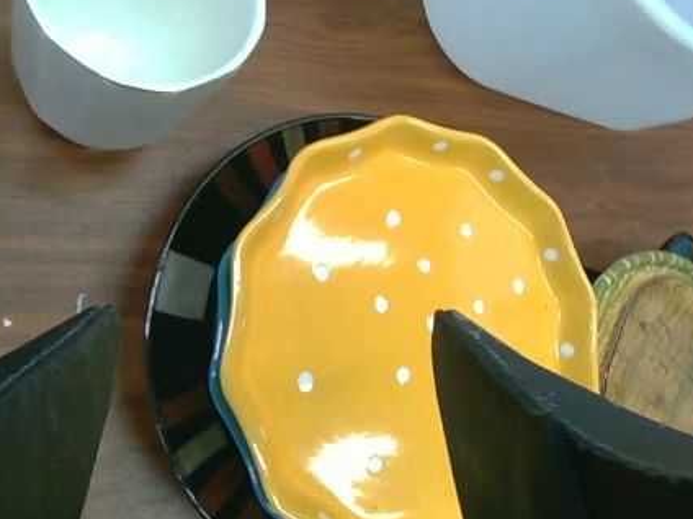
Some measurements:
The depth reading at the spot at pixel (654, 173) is 50.3 centimetres.
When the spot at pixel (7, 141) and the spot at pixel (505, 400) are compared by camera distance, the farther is the spot at pixel (7, 141).
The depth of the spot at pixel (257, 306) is 25.6 centimetres.
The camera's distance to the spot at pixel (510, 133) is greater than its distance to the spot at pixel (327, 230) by 15.4 centimetres.
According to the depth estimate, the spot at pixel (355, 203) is 28.5 centimetres from the camera.
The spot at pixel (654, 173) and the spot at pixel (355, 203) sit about 32.4 centimetres from each other.
